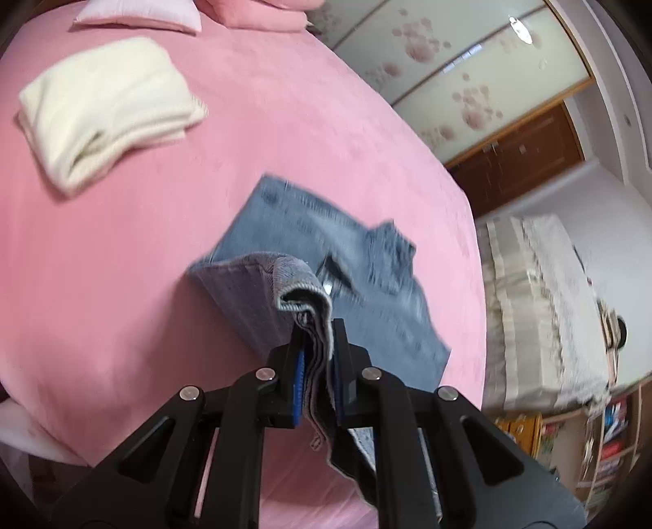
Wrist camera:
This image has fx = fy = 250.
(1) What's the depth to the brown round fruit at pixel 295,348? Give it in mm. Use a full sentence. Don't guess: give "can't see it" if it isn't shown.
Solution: can't see it
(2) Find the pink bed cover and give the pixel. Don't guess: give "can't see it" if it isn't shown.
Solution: 122,265
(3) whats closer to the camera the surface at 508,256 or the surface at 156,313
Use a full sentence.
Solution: Of the surface at 508,256 and the surface at 156,313, nearest the camera position is the surface at 156,313.
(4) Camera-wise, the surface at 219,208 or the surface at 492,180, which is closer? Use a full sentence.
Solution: Of the surface at 219,208 and the surface at 492,180, the lower depth value goes to the surface at 219,208.
